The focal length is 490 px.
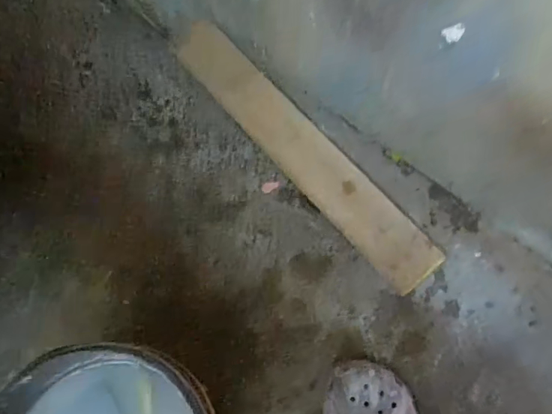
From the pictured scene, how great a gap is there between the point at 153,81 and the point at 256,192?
0.895 ft

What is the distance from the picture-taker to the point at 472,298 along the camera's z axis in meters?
0.738

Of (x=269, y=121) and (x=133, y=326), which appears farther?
(x=269, y=121)

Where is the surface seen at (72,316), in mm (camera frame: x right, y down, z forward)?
(-297, 160, 713)

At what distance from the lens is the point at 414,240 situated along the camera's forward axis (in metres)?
0.744

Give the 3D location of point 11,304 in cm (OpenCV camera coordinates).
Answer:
(-38.1, 14.0, 70.4)

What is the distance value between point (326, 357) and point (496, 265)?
298 mm

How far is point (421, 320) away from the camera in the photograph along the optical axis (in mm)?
726

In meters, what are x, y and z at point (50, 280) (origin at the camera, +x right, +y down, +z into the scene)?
(-0.332, 0.109, 0.719)

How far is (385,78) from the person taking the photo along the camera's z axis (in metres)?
0.688

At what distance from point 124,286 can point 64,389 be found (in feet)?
0.697

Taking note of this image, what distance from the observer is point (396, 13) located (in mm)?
580

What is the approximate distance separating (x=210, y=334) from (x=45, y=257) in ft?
0.882

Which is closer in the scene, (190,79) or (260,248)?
(260,248)

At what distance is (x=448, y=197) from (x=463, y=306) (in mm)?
173

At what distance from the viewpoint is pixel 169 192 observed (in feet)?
2.564

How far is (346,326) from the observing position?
70.4 cm

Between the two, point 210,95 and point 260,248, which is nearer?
point 260,248

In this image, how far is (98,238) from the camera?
2.433 ft

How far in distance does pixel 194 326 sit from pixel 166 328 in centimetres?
4.1

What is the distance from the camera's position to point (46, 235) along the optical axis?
72.6 cm
